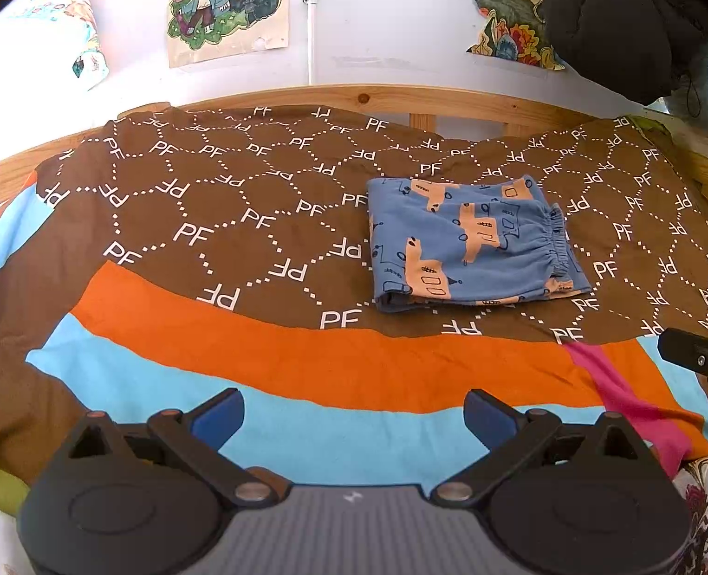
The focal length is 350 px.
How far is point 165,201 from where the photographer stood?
0.301m

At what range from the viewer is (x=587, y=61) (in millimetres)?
343

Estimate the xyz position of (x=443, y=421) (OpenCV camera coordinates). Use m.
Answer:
(0.054, 0.080, 0.191)

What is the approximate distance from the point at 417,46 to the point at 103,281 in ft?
2.095

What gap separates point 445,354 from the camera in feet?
0.775

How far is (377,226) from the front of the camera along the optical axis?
12.64 inches

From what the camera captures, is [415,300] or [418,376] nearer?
[418,376]

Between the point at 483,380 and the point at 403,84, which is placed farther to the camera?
the point at 403,84

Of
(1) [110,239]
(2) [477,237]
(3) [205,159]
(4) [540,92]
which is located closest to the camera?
(1) [110,239]

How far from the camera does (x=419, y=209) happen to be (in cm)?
34.3

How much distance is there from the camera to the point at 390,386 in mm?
214

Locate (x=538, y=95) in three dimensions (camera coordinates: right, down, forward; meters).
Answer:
(0.384, -0.409, 0.564)

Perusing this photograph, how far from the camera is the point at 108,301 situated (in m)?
0.210

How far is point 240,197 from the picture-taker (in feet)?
1.144

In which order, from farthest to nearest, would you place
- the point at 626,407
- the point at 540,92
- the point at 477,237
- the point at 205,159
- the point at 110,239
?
the point at 540,92 → the point at 205,159 → the point at 477,237 → the point at 110,239 → the point at 626,407

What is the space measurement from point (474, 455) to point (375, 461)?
57mm

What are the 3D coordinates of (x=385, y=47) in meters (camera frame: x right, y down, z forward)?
(0.058, -0.457, 0.537)

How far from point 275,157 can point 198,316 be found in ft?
0.937

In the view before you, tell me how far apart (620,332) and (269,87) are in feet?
2.205

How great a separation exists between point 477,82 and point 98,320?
2.318 ft

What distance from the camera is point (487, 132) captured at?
1.853ft

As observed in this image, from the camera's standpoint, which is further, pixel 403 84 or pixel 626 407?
pixel 403 84

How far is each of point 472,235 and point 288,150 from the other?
295 mm
